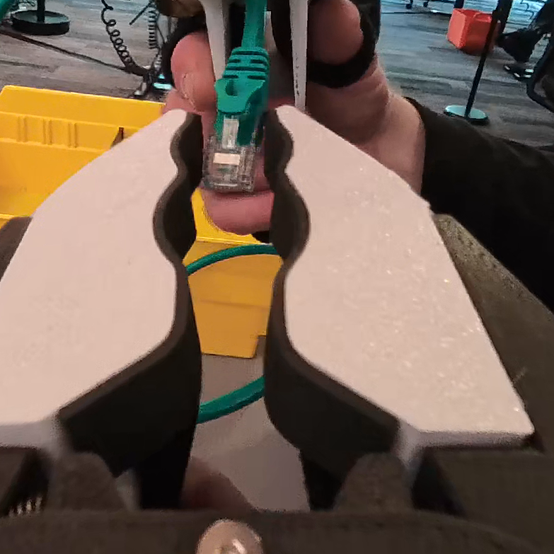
Find the distance between the surface at (x=140, y=516) and the surface at (x=176, y=277). Answer in cm. Format: JSON -> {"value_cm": 3.4}
Find the distance between the surface at (x=391, y=506) and the surface at (x=400, y=36). Answer in cm. Format: JSON -> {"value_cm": 512.0}
Find the distance between the surface at (x=316, y=77) and the surface at (x=100, y=68). Answer in cm. Format: JSON -> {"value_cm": 319.9}
What's the distance to the surface at (x=48, y=51) from the camera position? Answer in cm. Format: JSON -> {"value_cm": 314.0}
How far from the camera would you say the surface at (x=176, y=277) is? Answer in cm. Format: JSON -> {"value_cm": 8.2}
what depth is the surface at (x=316, y=77) at
Answer in cm. Format: JSON -> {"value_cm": 21.3}
Which of the surface at (x=140, y=516) and the surface at (x=100, y=68) is at the front, depth-wise? Format: JSON -> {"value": "surface at (x=140, y=516)"}
